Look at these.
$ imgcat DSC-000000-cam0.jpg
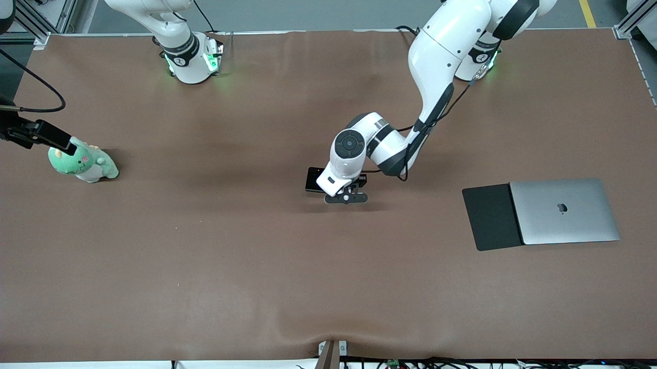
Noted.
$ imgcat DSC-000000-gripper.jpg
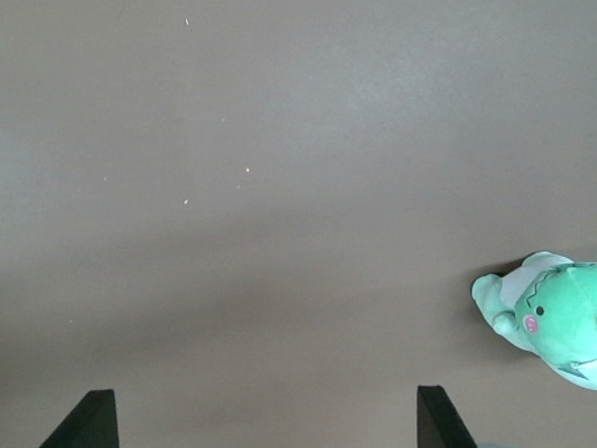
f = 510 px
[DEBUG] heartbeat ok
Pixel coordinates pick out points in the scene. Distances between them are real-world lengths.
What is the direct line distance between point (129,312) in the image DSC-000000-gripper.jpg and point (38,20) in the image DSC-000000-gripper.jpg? Around 35.2 cm.
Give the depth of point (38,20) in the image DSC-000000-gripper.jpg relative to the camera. Around 56.4 cm.
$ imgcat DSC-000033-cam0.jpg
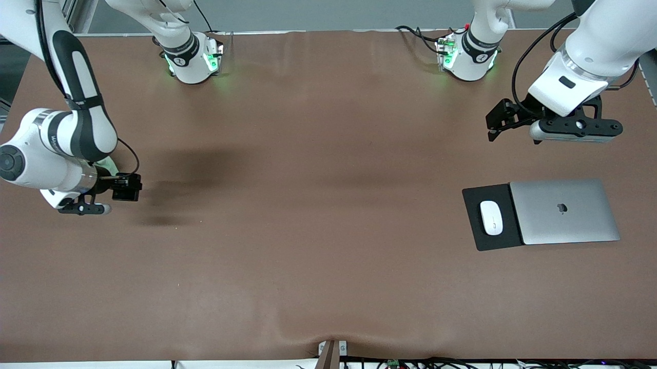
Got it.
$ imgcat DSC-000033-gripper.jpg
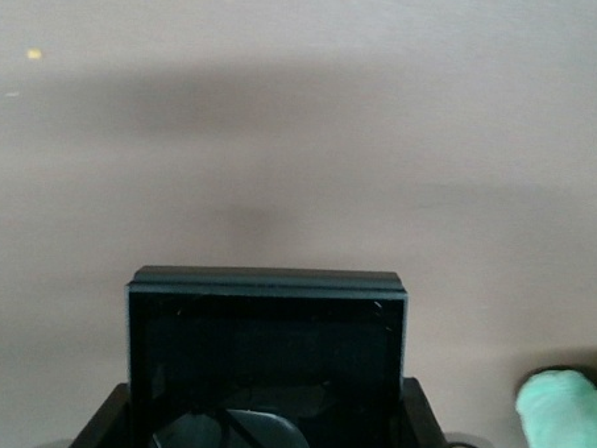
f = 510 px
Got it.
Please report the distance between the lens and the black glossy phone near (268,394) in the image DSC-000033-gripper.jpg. Around 13.4 cm.
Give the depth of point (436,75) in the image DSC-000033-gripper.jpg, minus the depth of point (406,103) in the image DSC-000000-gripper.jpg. -34.7 cm.
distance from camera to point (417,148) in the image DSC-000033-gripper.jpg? Around 23.4 cm.
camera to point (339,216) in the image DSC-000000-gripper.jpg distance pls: Around 59.3 cm.
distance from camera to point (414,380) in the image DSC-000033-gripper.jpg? Around 14.9 cm.
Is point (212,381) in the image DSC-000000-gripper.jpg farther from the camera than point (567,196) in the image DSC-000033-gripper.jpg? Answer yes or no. Yes.
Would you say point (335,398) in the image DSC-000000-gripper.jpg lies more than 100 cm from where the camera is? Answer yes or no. No.
